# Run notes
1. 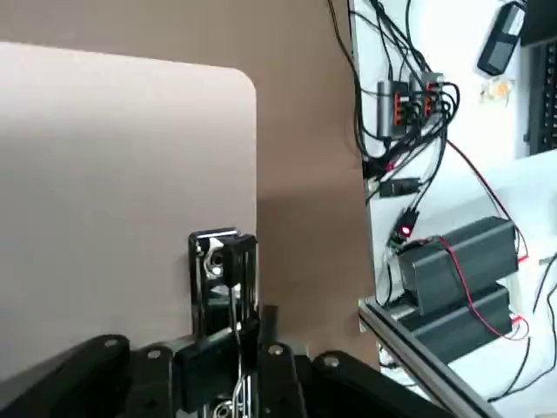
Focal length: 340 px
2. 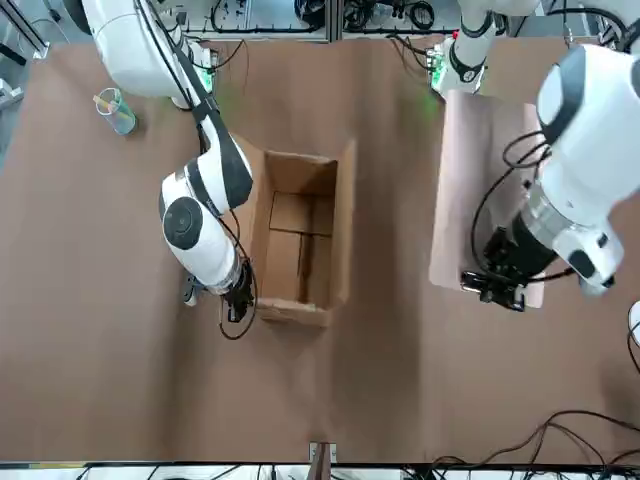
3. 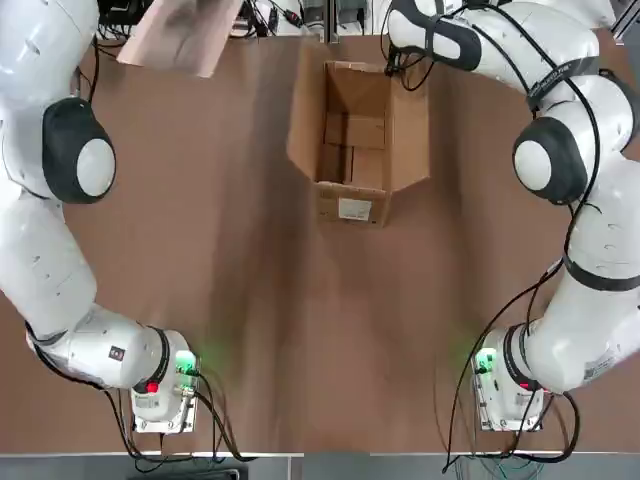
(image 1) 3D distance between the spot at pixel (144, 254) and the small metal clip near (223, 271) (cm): 2.9
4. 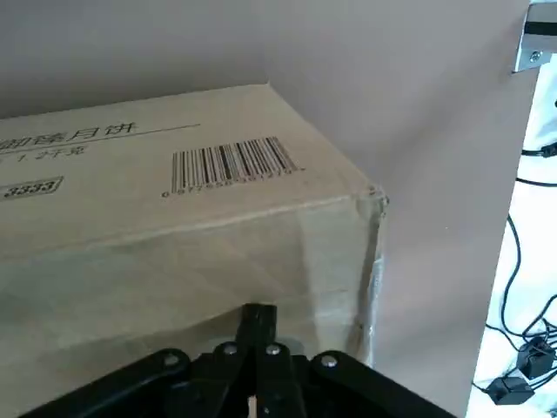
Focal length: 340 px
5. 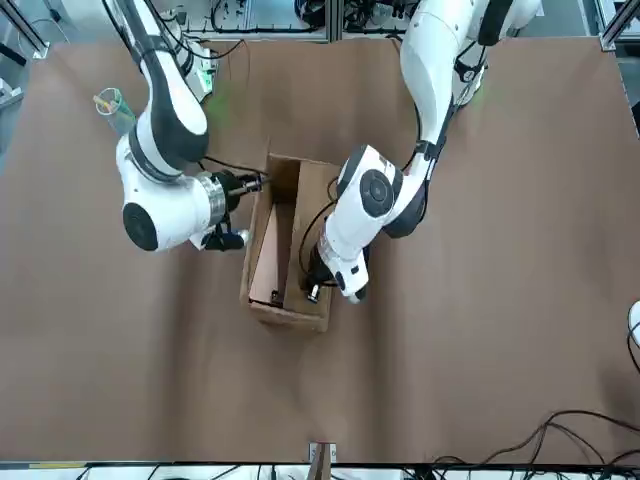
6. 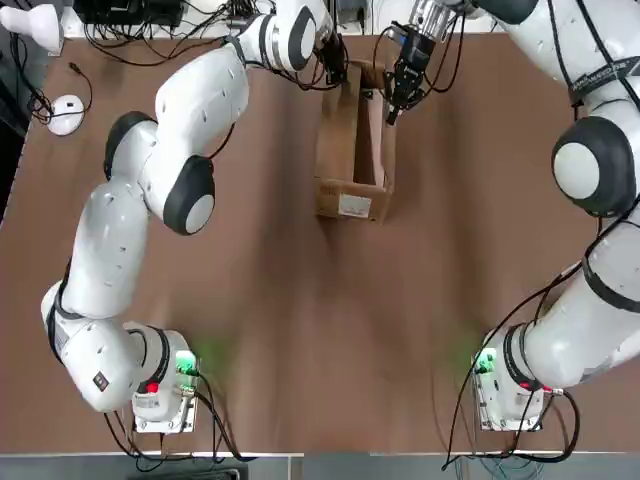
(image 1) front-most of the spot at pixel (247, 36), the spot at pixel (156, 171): spot at pixel (156, 171)
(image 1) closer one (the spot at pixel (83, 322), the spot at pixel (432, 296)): spot at pixel (83, 322)
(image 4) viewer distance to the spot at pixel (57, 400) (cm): 8.6
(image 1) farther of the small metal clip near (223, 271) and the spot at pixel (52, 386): small metal clip near (223, 271)
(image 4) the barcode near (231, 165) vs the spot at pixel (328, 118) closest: barcode near (231, 165)
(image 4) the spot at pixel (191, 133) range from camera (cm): 19.6
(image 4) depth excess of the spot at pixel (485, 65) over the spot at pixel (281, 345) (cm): 22.0
